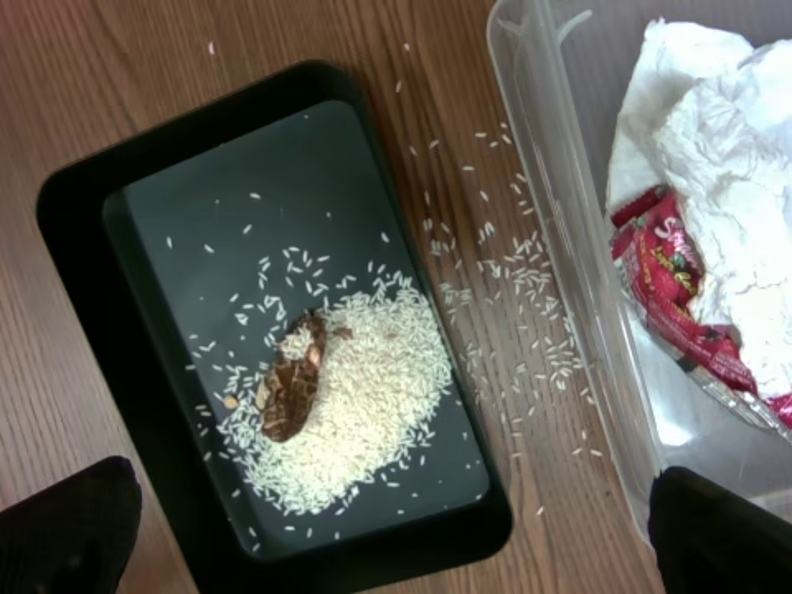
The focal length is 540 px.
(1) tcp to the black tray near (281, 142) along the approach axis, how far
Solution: 23.7 centimetres.
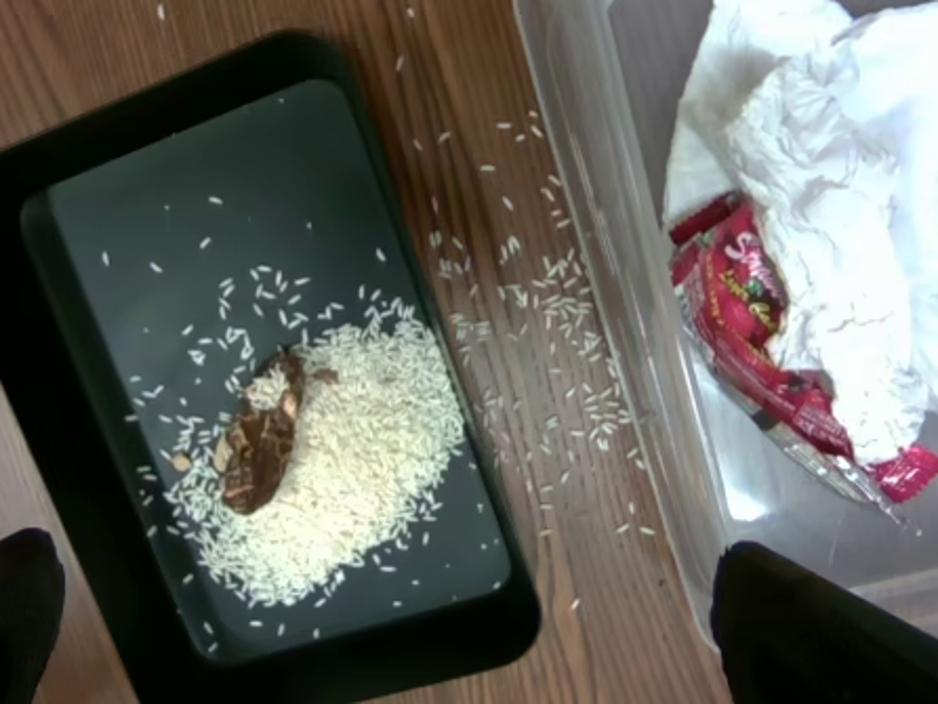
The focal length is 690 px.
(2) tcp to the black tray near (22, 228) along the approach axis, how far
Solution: 23.3 centimetres.
